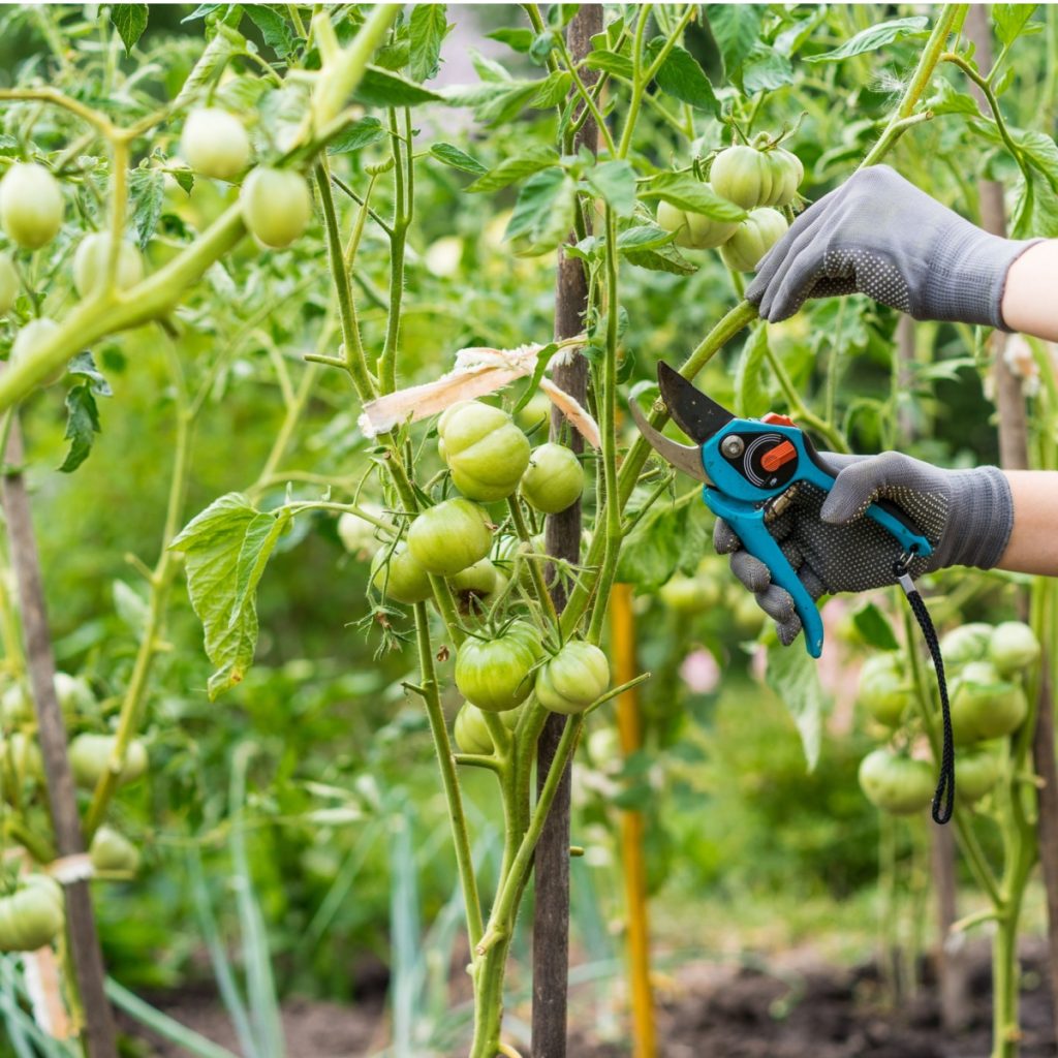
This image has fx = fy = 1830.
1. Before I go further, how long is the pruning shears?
Physically, the pruning shears is about 0.20 metres in length.
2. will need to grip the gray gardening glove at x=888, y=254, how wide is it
The physical width of the gray gardening glove at x=888, y=254 comes out to 0.09 metres.
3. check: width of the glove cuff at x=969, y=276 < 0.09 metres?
yes
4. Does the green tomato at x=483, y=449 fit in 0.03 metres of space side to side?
no
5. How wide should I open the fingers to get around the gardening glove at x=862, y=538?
Width-wise, the gardening glove at x=862, y=538 comes in at 0.09 metres.
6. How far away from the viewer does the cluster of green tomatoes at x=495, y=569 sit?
The cluster of green tomatoes at x=495, y=569 appears at a camera distance of 1.15 metres.
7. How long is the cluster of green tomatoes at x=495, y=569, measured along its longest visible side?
At its longest, the cluster of green tomatoes at x=495, y=569 measures roughly 0.19 metres.
